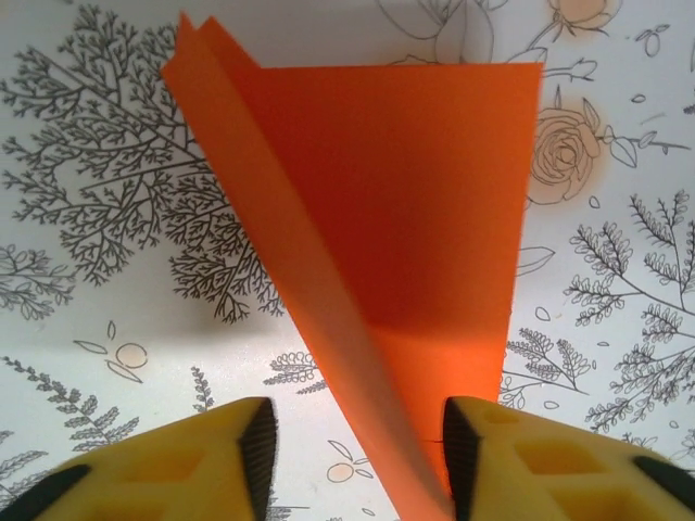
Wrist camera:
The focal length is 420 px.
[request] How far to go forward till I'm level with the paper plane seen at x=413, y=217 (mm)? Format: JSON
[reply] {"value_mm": 30}
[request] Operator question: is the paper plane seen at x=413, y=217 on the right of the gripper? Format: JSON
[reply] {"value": true}
